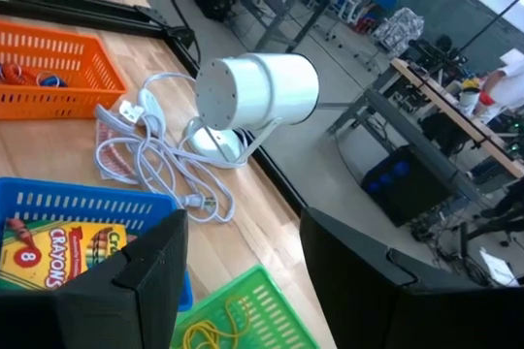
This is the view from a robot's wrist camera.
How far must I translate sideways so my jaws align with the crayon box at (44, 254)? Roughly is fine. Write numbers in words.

Left by fifteen centimetres.

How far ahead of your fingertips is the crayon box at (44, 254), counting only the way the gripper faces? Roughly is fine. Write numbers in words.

Eleven centimetres.

